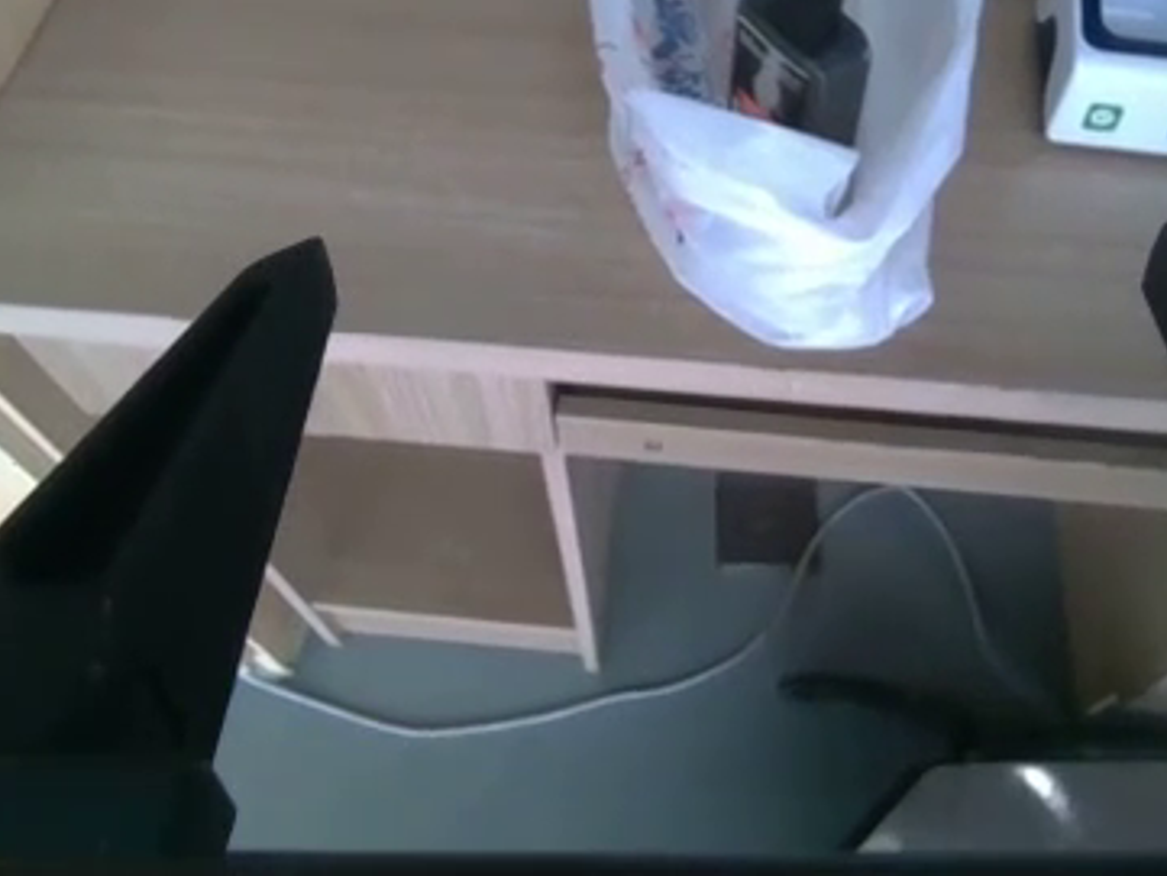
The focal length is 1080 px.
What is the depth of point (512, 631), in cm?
109.2
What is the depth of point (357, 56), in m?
0.62
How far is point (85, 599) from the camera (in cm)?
8.1
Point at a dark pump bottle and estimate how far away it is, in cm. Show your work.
Pixel: (800, 63)
Edges: (737, 19), (867, 45)
Size in pixels = sqrt((867 - 737)**2 + (45 - 19)**2) = 133 px
True size ~ 6.2 cm
Depth = focal length * true size / size in pixels = 1080 * 6.2 / 133 = 50.3 cm
